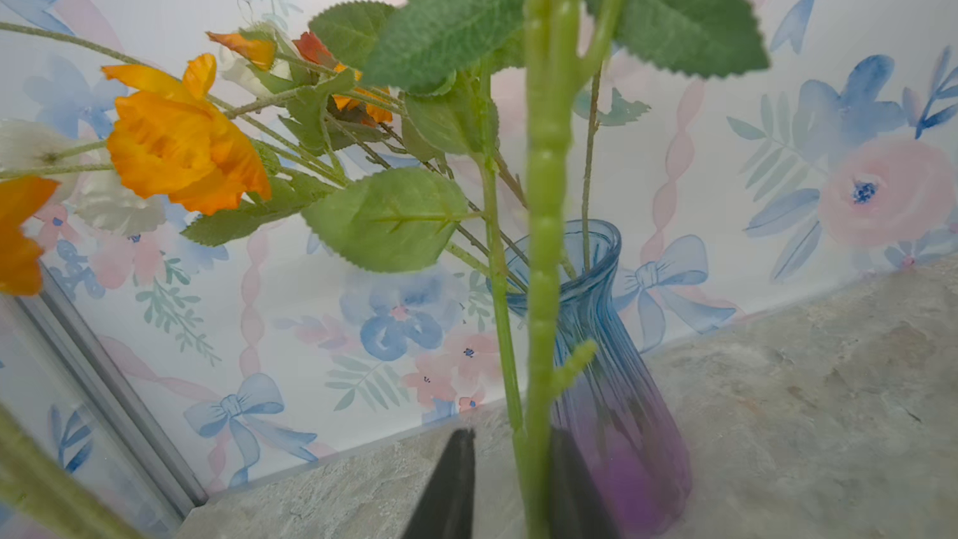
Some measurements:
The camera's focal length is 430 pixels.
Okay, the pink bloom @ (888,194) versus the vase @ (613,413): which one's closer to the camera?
the vase
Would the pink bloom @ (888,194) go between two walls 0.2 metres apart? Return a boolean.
true
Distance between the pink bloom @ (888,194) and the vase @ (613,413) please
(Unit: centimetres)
42 centimetres
